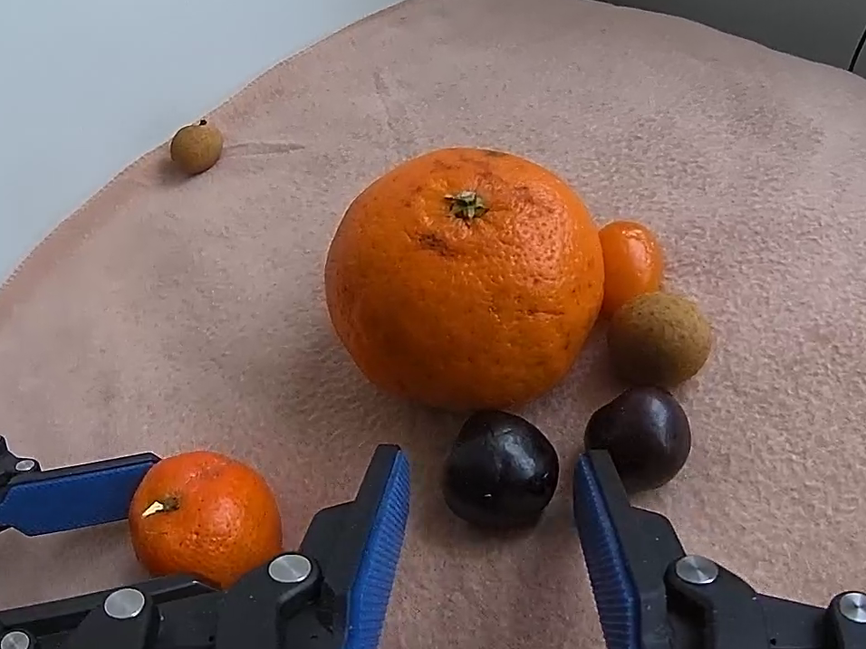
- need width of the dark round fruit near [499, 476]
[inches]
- ~1.0in
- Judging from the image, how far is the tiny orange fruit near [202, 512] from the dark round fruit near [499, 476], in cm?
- ~7.0cm
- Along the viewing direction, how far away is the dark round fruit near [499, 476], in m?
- ~0.120m
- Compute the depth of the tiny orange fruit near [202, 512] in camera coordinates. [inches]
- ~4.5in
